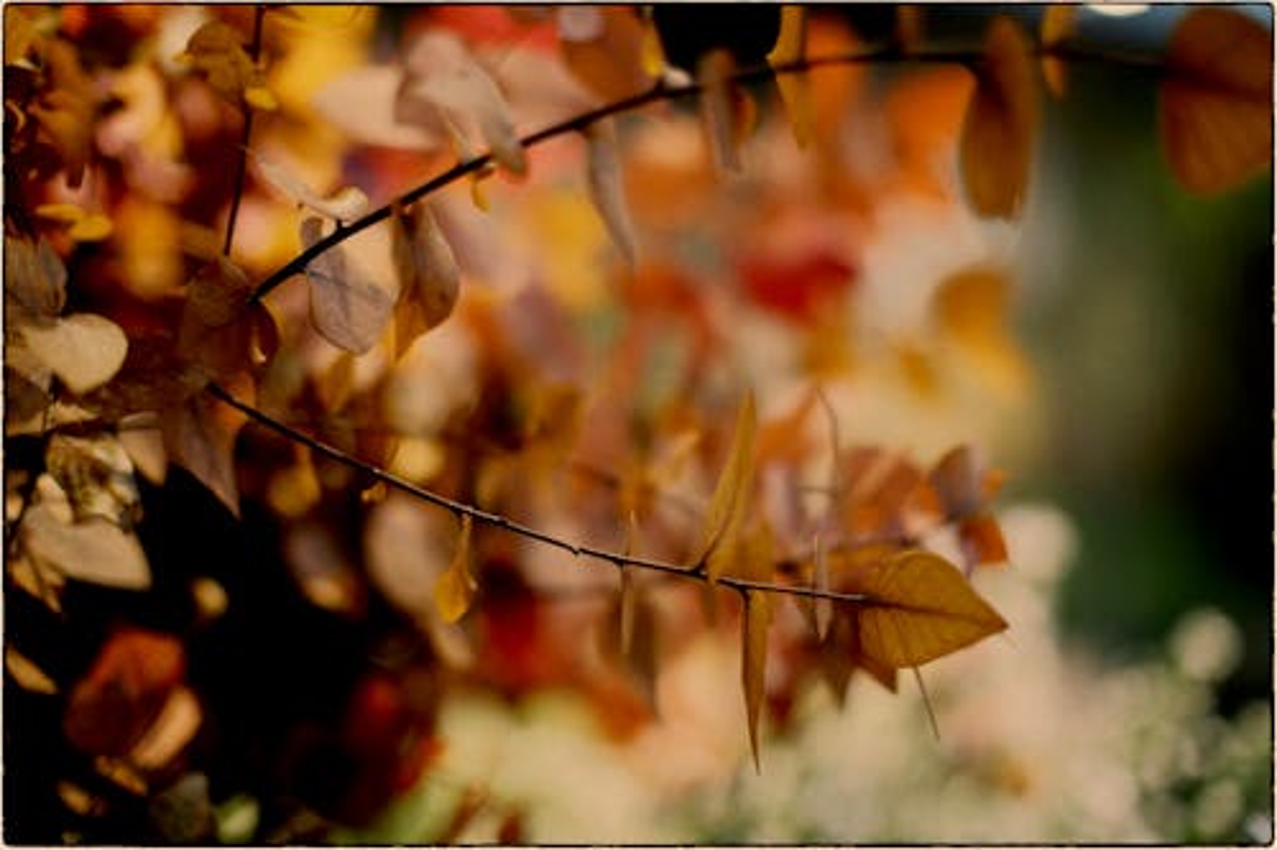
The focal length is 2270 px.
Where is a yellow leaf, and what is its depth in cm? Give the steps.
Location: (999, 123)
Endpoints: (992, 215), (1010, 19)
Size in pixels = sqrt((1010 - 992)**2 + (215 - 19)**2) = 197 px
Physical size ~ 6.2 cm
Distance = focal length * physical size / size in pixels = 2270 * 6.2 / 197 = 71.4 cm
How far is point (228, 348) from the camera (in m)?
0.645
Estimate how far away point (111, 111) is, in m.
0.809
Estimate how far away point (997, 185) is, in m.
0.719
